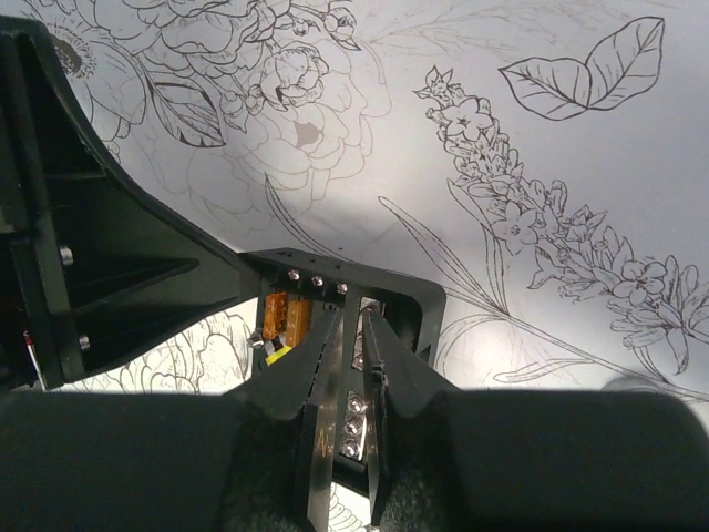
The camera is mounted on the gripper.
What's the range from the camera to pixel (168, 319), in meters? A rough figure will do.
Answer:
0.16 meters
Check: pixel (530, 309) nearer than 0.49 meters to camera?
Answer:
Yes
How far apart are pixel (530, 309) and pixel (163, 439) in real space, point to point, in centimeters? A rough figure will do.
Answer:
20 centimeters
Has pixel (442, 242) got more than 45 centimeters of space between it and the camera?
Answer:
No
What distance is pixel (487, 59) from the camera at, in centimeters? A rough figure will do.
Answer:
19 centimeters
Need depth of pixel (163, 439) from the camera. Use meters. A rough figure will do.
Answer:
0.03 meters
